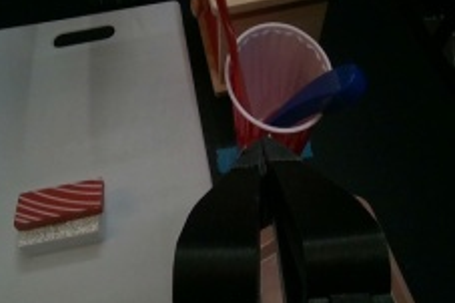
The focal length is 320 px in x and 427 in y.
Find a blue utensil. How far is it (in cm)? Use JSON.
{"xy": [341, 87], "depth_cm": 22.1}
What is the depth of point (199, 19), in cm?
44.2
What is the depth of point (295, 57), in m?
0.32
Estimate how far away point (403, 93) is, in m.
0.43
